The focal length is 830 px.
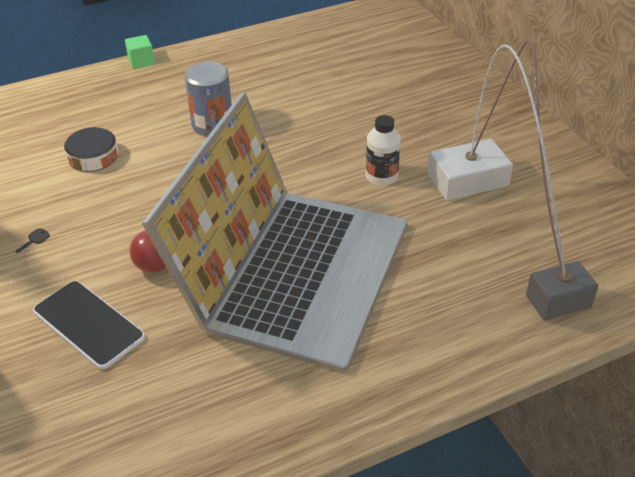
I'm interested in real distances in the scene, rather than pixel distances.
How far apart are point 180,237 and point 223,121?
7.58 inches

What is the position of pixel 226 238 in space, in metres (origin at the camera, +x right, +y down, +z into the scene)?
(-0.127, -0.001, 1.155)

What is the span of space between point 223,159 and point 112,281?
24.0 centimetres

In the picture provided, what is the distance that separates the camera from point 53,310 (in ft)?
3.74

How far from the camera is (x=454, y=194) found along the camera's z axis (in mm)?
1305

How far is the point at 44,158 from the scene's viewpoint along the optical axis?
1403 mm

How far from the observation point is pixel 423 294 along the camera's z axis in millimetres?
1165

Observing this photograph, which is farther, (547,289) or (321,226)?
(321,226)

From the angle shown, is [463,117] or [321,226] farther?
[463,117]

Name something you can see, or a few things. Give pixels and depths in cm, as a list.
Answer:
- phone (89, 324): 112.0 cm
- can (91, 148): 136.4 cm
- block (139, 52): 158.8 cm
- laptop (270, 250): 121.6 cm

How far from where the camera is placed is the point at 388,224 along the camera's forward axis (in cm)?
125.5

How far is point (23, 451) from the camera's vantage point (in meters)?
0.99

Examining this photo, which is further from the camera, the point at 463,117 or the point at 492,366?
the point at 463,117

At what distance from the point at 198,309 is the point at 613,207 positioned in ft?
2.19

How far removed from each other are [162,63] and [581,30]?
0.78m

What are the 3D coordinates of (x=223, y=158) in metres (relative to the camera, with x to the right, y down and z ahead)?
(-0.131, -0.112, 1.154)

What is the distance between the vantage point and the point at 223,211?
3.776 ft

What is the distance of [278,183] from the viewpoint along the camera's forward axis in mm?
1287
